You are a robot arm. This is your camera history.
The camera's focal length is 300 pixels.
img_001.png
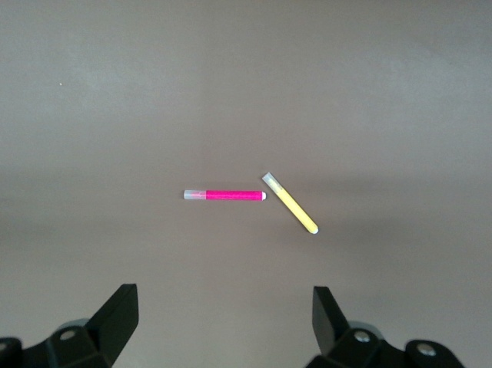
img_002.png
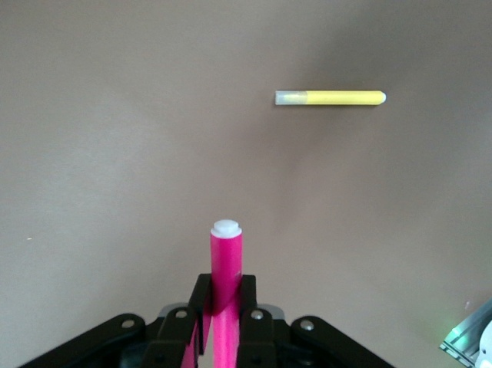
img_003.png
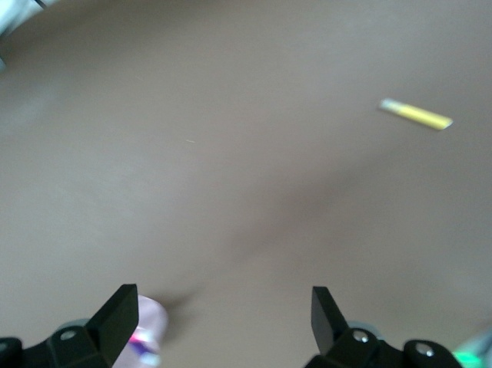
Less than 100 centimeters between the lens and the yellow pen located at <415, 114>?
Yes
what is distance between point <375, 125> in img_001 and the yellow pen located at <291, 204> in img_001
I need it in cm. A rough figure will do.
Approximately 19 centimeters
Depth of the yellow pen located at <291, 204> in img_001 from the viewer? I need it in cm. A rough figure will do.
Approximately 50 centimeters
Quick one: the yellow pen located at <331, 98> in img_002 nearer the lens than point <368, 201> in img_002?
Yes
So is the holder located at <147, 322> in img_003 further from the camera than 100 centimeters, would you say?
No
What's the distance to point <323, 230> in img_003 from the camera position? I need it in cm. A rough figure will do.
Approximately 54 centimeters
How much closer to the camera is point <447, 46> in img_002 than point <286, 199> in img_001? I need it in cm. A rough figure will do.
14 centimeters
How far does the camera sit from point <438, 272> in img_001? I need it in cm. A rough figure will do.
Approximately 55 centimeters
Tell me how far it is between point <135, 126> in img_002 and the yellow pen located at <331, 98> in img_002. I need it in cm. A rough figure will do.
Approximately 23 centimeters
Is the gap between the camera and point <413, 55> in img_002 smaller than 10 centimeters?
No
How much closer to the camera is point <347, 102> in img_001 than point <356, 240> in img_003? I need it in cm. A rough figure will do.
8 centimeters
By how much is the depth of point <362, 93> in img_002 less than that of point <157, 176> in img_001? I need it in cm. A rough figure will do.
13 centimeters
